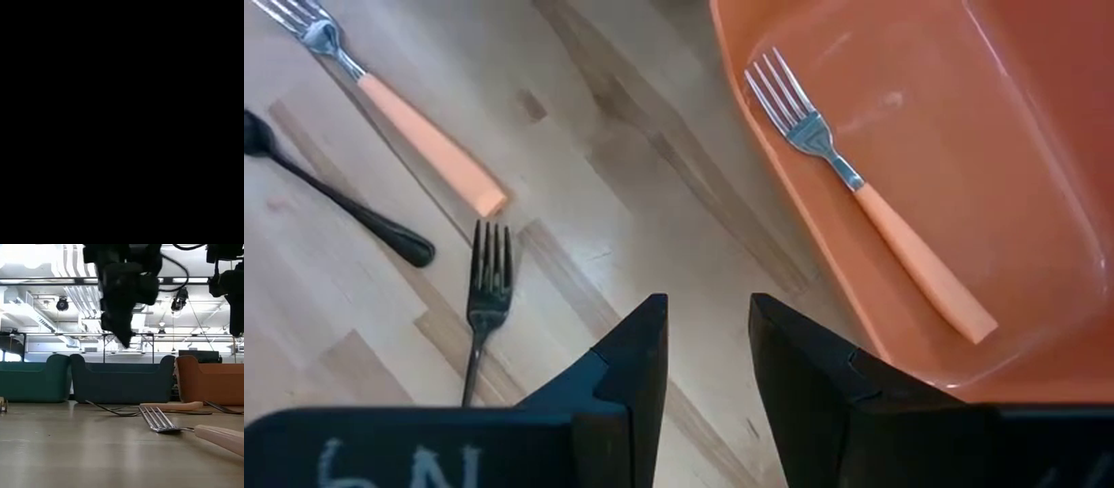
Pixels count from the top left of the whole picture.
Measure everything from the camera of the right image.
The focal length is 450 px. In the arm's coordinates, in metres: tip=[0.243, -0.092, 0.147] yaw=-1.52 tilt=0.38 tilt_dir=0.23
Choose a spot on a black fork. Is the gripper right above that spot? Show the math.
Black fork: at (486, 290)
Spot straight below the gripper: (715, 277)
Offset right in the image ≈ -0.136 m
Offset up in the image ≈ -0.007 m
Image right, in the arm's axes = (cos(yaw), sin(yaw)) = (cos(-1.52), sin(-1.52)) = (0.051, -0.999)
Image up, in the arm's axes = (-sin(yaw), cos(yaw)) = (0.999, 0.051)
Move = offset right × image right + offset up × image up = -0.136 × (0.051, -0.999) + (-0.007) × (0.999, 0.051) = (-0.014, 0.136) m
Target = tip + move = (0.243, -0.092) + (-0.014, 0.136) = (0.229, 0.044) m
Distance to move = √((-0.014)² + 0.136²) = 0.137 m
Lined up (within 0.02 m)? 0.137 ≥ 0.02, so no
